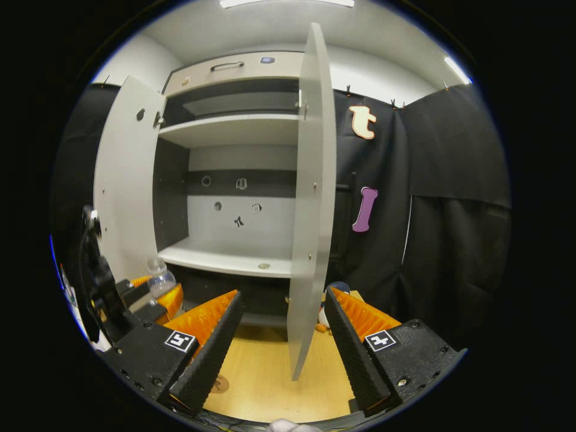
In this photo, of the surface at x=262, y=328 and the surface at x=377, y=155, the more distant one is the surface at x=377, y=155.
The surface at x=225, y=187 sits 28.8 inches from the camera.
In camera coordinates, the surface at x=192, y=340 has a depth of 2.4 inches.
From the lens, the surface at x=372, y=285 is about 41.5 inches away.
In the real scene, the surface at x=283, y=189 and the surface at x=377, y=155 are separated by 25.2 inches, point to point.
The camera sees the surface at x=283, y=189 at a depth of 28.8 inches.
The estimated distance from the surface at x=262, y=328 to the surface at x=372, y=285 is 32.8 inches.
